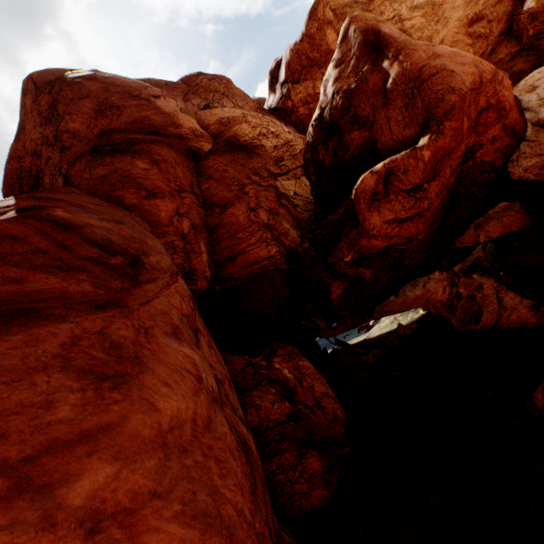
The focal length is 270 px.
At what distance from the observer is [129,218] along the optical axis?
13117mm

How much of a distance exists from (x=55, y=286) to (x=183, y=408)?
5.13m

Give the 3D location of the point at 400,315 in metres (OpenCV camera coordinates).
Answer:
(20.80, 7.07, 43.94)

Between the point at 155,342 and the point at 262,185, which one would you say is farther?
the point at 262,185

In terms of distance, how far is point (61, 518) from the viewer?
15.9 feet

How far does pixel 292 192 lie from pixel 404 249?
34.4ft

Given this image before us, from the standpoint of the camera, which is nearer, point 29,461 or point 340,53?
point 29,461

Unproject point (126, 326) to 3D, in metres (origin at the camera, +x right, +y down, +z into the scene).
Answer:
(-4.32, 1.62, 8.05)

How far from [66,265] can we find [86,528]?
6721 mm

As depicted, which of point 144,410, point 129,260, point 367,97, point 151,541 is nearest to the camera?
point 151,541

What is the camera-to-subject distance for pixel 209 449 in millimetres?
7078

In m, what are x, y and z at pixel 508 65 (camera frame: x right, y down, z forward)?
(17.86, -15.61, 20.52)

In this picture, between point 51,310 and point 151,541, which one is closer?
point 151,541

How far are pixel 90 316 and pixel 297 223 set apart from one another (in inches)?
573

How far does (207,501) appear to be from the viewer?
6000mm

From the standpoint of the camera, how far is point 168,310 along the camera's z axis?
390 inches

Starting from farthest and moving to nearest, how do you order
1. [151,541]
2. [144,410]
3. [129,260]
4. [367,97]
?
[367,97], [129,260], [144,410], [151,541]

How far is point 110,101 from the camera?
17.9 m

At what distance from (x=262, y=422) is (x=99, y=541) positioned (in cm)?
834

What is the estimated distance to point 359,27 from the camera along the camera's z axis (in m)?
12.0

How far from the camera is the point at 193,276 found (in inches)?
646

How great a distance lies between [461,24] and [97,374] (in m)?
30.6

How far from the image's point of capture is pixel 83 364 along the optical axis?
6551 mm
